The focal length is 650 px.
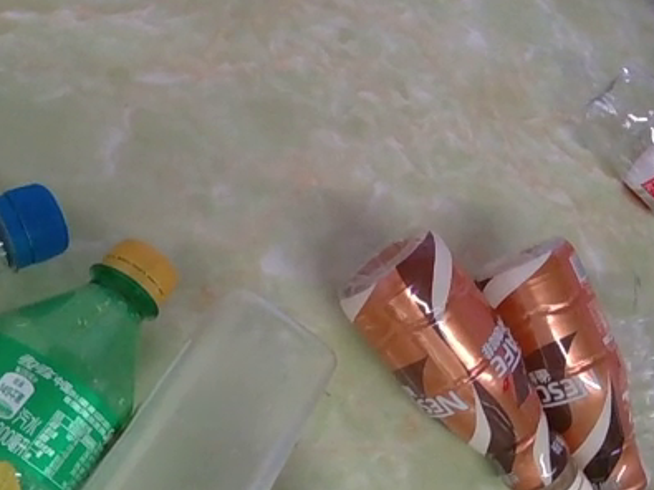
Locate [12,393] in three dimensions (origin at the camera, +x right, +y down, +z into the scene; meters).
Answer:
(-0.100, 0.047, 0.204)

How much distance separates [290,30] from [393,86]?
74 millimetres

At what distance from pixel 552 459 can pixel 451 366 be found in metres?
0.079

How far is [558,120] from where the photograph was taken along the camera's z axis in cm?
47.9

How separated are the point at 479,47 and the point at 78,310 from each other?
1.143 ft

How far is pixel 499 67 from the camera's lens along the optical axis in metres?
0.471

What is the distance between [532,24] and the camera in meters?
0.510

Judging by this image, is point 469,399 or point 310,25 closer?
point 469,399

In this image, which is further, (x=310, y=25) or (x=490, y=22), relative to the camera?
(x=490, y=22)

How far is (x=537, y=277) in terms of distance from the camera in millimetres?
327

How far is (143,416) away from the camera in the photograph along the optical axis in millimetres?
231

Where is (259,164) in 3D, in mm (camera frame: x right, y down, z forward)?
(-36, -43, 351)

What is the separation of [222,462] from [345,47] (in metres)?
0.277

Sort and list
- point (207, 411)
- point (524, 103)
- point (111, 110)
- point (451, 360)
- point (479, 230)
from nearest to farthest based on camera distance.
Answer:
point (207, 411) < point (451, 360) < point (111, 110) < point (479, 230) < point (524, 103)

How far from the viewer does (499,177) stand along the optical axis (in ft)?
1.404

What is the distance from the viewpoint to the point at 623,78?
467mm

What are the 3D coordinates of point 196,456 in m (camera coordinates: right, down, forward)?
(-0.046, 0.074, 0.227)

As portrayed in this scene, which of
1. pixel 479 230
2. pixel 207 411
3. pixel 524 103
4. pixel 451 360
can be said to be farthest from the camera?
pixel 524 103

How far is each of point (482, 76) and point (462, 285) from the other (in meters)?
0.216

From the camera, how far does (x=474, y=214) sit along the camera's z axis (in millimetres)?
405

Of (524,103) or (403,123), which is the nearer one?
(403,123)

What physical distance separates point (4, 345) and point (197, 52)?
206mm

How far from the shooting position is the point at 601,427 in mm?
328
